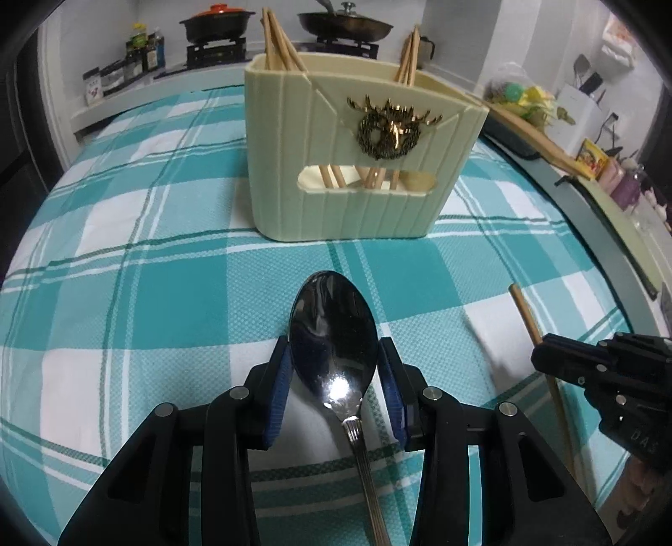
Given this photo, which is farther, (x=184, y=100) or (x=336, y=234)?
(x=184, y=100)

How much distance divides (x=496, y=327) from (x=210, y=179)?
294 mm

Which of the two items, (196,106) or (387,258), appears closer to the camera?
(387,258)

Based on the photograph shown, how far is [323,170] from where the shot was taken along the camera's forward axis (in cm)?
15.4

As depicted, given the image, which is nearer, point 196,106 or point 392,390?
point 392,390

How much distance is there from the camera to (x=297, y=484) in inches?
3.95

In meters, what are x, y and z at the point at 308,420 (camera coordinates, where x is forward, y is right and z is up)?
(0.122, -0.014, -0.075)

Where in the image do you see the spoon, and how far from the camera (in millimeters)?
(334, 336), 111 millimeters

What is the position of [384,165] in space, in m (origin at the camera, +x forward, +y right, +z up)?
(0.147, 0.031, 0.069)

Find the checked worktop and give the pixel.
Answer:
(147, 294)

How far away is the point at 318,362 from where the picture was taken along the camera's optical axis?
0.355 feet

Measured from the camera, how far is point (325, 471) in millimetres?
106

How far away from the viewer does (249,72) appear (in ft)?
0.320

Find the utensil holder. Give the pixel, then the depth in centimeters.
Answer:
(357, 168), 15.7 centimeters

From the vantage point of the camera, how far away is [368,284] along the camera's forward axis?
179mm

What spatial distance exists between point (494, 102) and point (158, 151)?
37.25 inches

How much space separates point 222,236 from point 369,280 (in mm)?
117

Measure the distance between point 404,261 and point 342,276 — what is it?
9.0 centimetres

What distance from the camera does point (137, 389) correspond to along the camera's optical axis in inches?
4.41

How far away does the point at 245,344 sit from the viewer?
143 millimetres

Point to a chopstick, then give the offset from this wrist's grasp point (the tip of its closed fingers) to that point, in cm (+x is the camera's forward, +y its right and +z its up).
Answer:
(525, 311), offset (-0.3, 11.8, 1.4)
